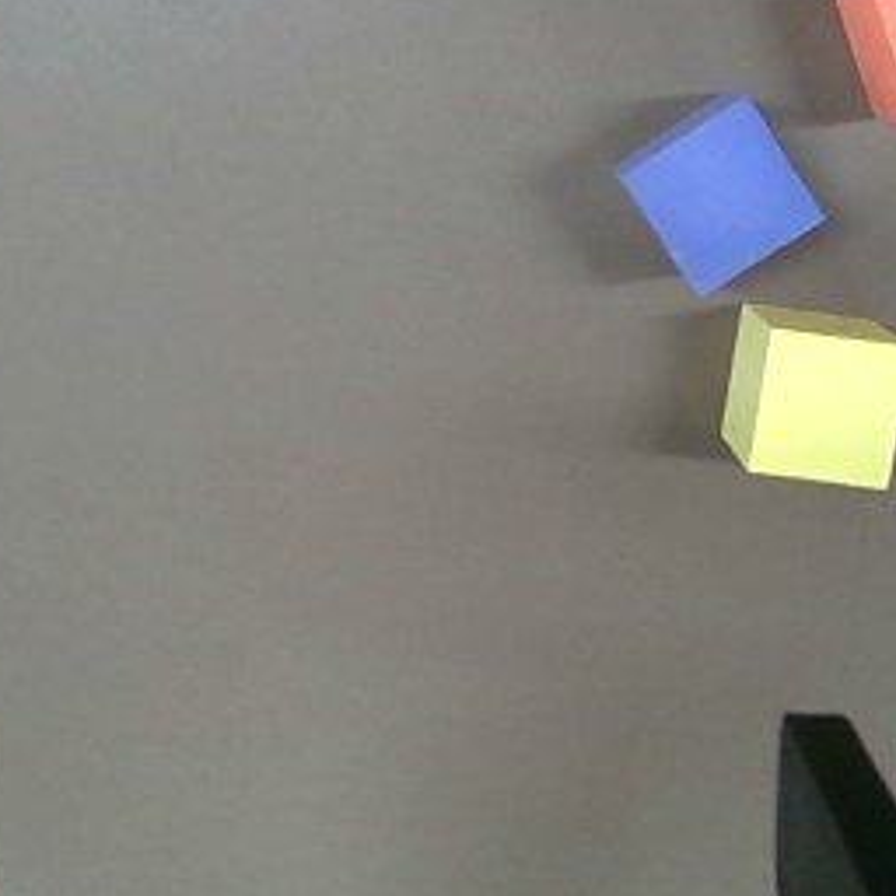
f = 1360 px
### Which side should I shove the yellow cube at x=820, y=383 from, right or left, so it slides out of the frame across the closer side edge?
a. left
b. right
a.

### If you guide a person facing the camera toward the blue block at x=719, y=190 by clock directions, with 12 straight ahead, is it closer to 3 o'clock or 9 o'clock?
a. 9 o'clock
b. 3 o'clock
a.

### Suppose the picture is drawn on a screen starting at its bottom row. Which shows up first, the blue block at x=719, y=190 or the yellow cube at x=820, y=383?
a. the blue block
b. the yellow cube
b.

